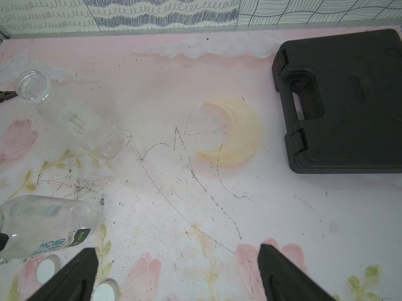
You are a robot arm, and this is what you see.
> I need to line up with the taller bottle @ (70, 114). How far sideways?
157 mm to the left.
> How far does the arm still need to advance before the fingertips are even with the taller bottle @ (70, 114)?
194 mm.
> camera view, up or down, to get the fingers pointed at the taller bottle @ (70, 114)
Up.
